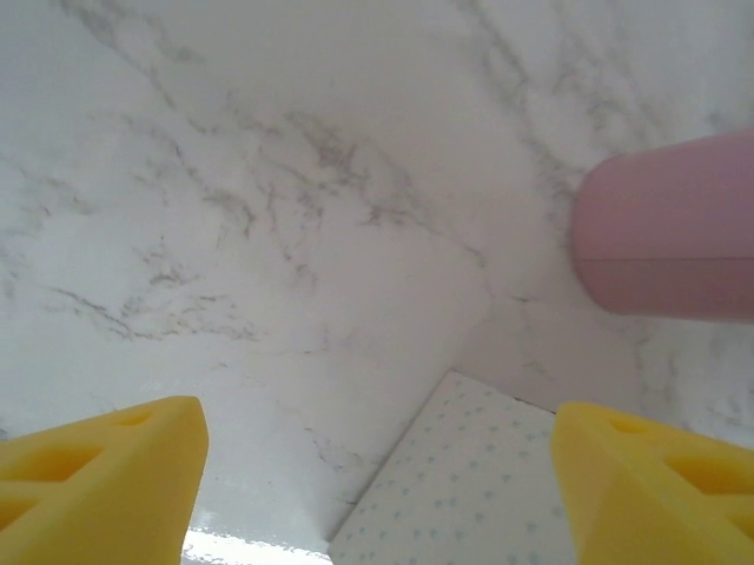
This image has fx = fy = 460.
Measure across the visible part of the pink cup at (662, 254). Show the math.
True size ≈ 9.3 cm
Opposite edges: (662, 148), (662, 314)
Size in pixels = 314 - 148 = 166 px
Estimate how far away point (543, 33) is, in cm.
27.4
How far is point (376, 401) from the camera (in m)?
0.239
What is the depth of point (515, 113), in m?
0.267
